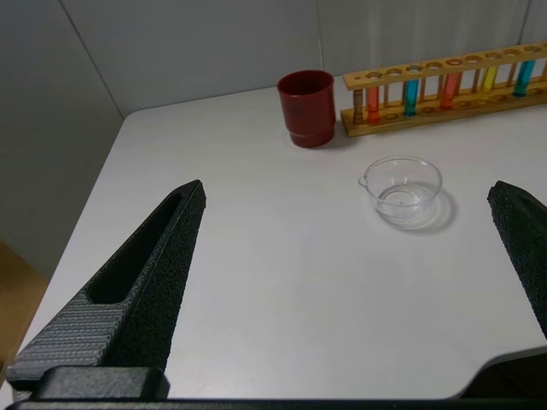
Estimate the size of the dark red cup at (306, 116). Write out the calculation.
Physical size ≈ 11.6 cm
Opposite edges: (305, 70), (308, 148)
Apparent size = √((308 - 305)² + (148 - 70)²) = 78 px
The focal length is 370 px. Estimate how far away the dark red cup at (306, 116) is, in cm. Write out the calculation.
Depth = focal length · physical size / apparent size = 370 · 11.6 / 78 = 55.0 cm
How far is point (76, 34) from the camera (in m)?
0.62
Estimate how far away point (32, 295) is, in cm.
140.3
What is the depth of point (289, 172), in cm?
51.5
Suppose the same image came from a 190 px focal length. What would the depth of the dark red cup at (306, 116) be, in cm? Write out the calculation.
Depth = focal length · physical size / apparent size = 190 · 11.6 / 78 = 28.3 cm
